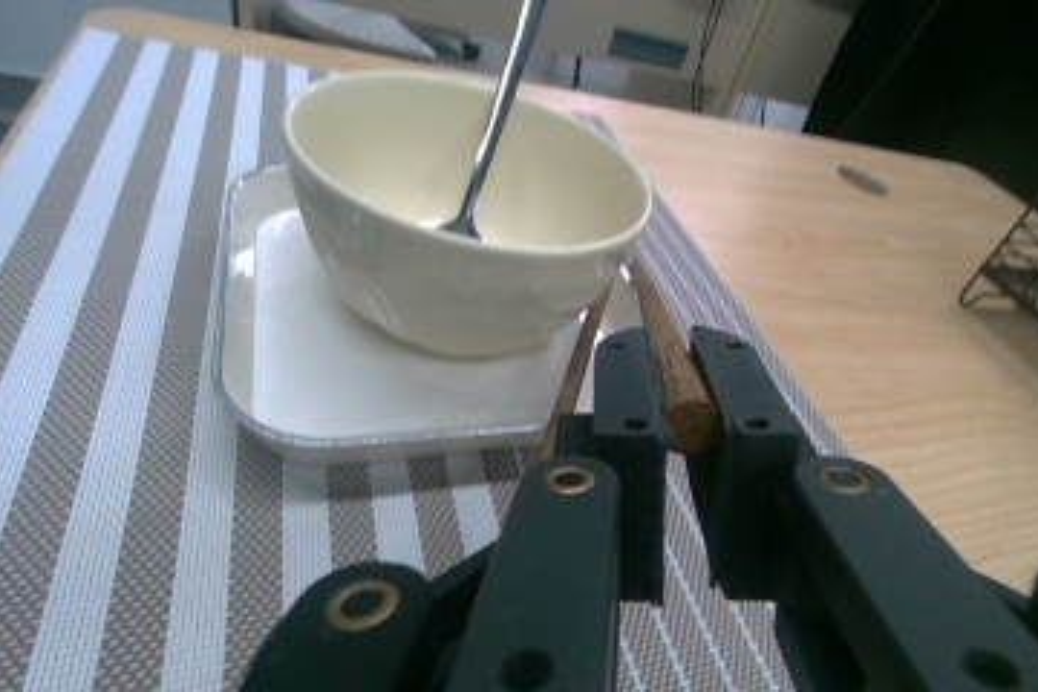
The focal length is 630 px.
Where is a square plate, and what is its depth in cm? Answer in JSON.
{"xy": [344, 396], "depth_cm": 19.8}
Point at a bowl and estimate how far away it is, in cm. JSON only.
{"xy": [477, 298], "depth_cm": 18.3}
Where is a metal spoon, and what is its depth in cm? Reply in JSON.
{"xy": [485, 154], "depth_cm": 24.2}
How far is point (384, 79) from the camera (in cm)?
23.0
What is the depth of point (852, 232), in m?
0.45
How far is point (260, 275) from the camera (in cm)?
22.6
